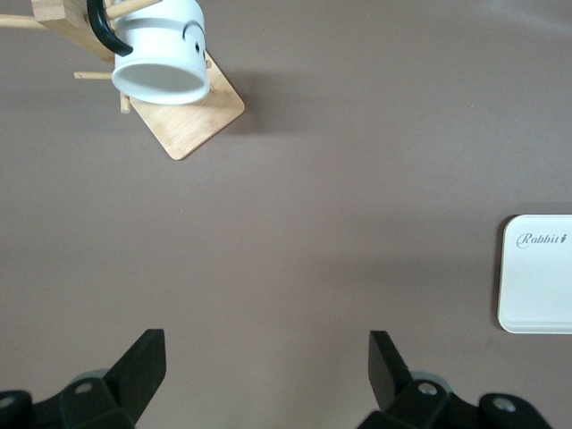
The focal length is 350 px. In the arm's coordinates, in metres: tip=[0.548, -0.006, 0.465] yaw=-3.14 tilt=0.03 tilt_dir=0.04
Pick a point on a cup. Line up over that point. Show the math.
Cup: pixel (155, 42)
Spot straight below the gripper: (291, 229)
Gap right in the picture ≈ -0.110 m
Gap up in the picture ≈ 0.207 m
Picture right, in the arm's axes = (cos(yaw), sin(yaw)) = (cos(-3.14), sin(-3.14)) = (-1.000, -0.002)
Picture up, in the arm's axes = (-sin(yaw), cos(yaw)) = (0.002, -1.000)
Move = gap right · picture right + gap up · picture up = -0.110 · (-1.000, -0.002) + 0.207 · (0.002, -1.000) = (0.110, -0.207) m
New position = tip + move = (0.548, -0.006) + (0.110, -0.207) = (0.658, -0.213) m
Distance to move = √(0.110² + (-0.207)²) = 0.234 m
Lined up before the move (within 0.02 m)? 0.234 ≥ 0.02, so no
